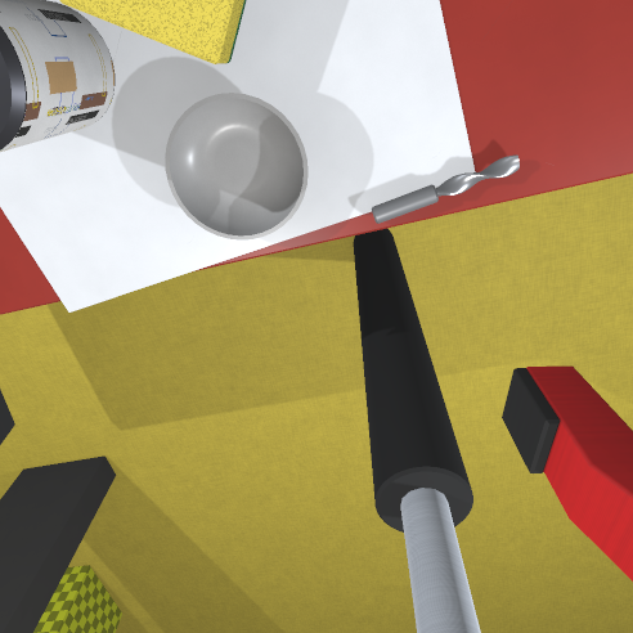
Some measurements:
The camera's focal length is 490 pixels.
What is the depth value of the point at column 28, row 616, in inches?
41.2 inches

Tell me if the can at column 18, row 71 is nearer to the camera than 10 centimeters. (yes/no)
no

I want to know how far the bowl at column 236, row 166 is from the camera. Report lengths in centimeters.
33.2 centimeters

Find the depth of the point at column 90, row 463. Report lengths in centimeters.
139.3 centimeters

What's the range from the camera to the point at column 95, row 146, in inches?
13.1 inches

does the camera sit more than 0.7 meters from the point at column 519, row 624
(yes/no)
yes

